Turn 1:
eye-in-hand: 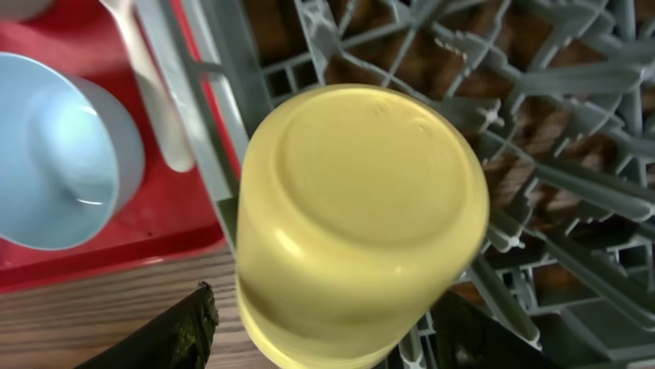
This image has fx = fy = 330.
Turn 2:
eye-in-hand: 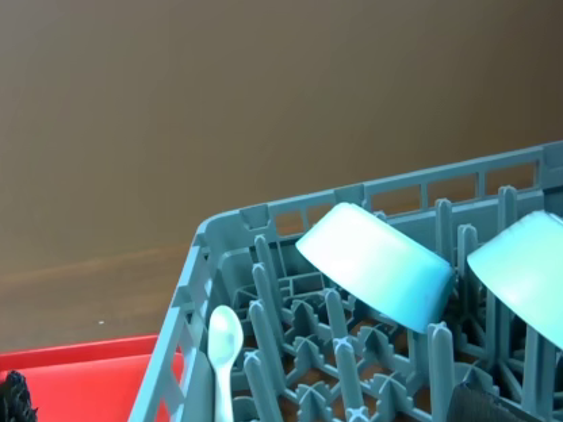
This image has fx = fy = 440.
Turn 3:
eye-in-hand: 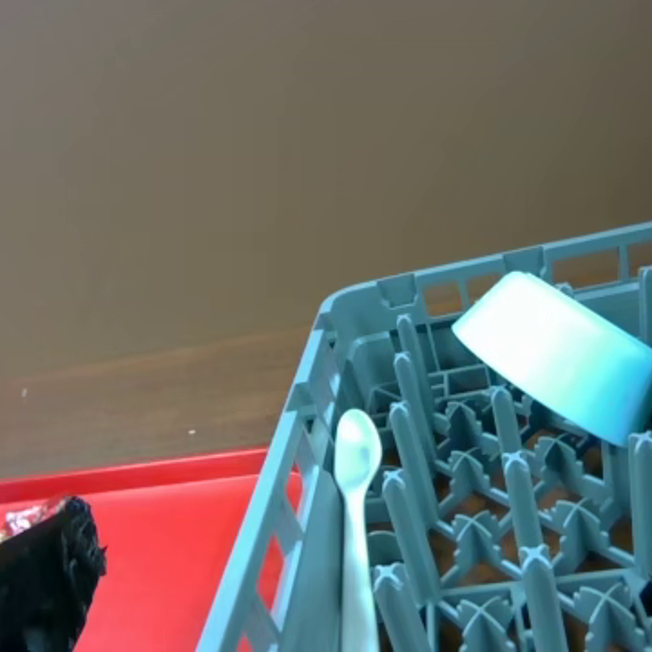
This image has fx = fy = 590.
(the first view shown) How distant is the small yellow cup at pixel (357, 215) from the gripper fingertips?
about 3.7 centimetres

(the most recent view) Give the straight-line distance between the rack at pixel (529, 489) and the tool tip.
about 18.4 centimetres

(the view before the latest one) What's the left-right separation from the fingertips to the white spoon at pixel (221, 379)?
1.5 centimetres left

